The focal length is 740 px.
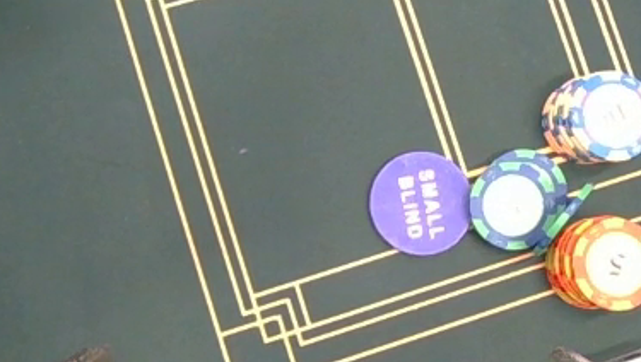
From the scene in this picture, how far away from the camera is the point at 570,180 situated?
33.7cm

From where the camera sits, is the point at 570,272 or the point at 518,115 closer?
the point at 570,272

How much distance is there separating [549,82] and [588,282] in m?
0.098

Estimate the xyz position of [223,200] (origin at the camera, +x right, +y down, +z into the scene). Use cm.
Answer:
(-4.3, 1.0, 33.5)

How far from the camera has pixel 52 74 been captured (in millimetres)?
344

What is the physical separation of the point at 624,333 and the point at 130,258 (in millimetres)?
227

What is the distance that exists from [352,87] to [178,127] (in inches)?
3.20

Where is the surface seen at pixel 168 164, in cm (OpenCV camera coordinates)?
(-6.8, -0.7, 33.7)

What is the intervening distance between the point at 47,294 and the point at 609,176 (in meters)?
0.261

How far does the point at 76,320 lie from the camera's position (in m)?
0.325

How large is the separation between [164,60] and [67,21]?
0.048 m

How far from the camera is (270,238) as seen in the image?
33.2 cm

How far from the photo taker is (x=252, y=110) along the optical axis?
1.121 ft

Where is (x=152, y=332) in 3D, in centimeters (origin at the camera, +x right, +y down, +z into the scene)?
(-7.3, 6.7, 32.4)

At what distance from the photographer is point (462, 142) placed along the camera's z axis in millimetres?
340

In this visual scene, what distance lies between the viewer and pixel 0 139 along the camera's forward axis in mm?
339

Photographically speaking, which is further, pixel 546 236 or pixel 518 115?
pixel 518 115

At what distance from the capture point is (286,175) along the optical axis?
1.104 ft

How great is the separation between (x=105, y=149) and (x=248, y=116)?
0.066 m

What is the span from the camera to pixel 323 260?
0.330 meters
